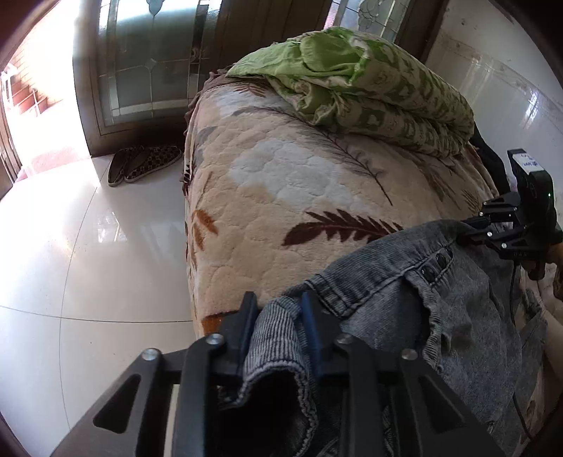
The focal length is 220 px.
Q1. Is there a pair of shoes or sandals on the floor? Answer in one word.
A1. Yes

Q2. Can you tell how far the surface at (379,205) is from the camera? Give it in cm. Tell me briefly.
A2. 17.3 cm or so.

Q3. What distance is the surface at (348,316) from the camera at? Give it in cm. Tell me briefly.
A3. Its depth is about 10.6 cm.

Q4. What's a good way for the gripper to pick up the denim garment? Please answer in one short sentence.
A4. Pinch the thick waistband firmly and lift slowly so the fabric doesn't slip or snag.

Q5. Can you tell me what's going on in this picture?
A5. A dark gripper is close to a grey denim garment lying on a bed with a leaf-patterned cover, with a bundled green patterned cloth further back and a pale tiled floor to the left.

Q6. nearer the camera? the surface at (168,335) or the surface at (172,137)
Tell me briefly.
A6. The surface at (168,335) is in front.

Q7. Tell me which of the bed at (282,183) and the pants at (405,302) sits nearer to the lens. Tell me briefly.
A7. That's the pants.

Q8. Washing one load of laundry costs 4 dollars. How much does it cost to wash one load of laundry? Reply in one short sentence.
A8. Washing one load costs 4 dollars.

